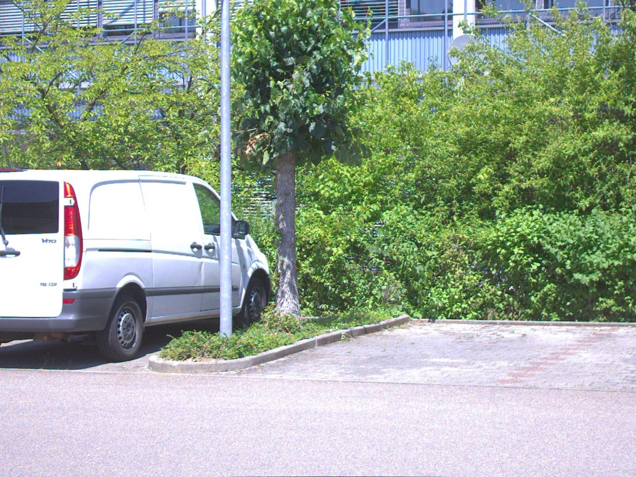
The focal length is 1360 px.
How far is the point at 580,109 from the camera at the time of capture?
54.1ft

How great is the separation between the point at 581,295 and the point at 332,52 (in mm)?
4523

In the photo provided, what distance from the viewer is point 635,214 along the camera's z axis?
17.0 metres

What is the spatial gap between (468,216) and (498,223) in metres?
2.22

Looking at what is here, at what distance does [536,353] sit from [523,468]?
5544 millimetres

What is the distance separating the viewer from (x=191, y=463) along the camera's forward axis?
8503 mm

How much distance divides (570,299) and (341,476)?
896 cm

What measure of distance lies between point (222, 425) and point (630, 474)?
3160mm

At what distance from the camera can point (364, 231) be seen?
17.4 m

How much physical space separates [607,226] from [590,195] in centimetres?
72

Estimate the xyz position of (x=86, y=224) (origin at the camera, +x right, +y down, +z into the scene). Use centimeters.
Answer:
(-216, -13, 1272)

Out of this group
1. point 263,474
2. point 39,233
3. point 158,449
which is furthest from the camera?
point 39,233

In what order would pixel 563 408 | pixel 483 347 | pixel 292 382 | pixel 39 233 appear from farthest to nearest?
pixel 483 347, pixel 39 233, pixel 292 382, pixel 563 408

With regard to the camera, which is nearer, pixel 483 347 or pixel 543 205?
pixel 483 347

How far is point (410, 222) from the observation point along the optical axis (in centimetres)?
1743

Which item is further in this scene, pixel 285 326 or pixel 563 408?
pixel 285 326

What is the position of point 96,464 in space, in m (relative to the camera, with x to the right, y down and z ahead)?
(-1.38, 1.40, 8.53)

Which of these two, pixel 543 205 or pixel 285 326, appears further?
pixel 543 205

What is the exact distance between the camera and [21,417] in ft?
33.7

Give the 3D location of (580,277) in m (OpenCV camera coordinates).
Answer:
(3.14, 0.46, 16.24)

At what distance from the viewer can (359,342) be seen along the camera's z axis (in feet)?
47.5

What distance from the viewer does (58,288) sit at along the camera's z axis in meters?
12.7

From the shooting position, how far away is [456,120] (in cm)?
1887
